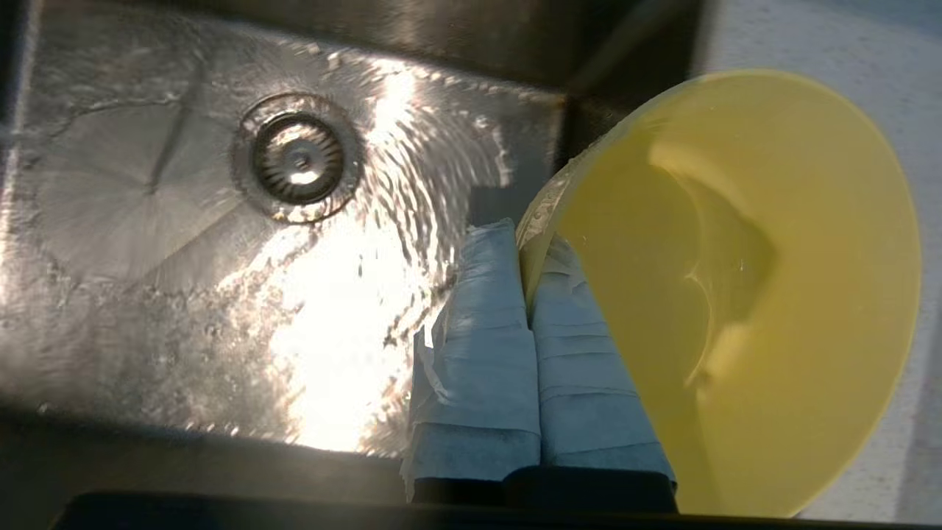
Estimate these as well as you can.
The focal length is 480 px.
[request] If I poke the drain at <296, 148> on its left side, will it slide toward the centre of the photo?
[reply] yes
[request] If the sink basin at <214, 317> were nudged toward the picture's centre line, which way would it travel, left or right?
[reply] right
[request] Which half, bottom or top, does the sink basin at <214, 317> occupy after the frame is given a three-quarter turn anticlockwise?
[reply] top
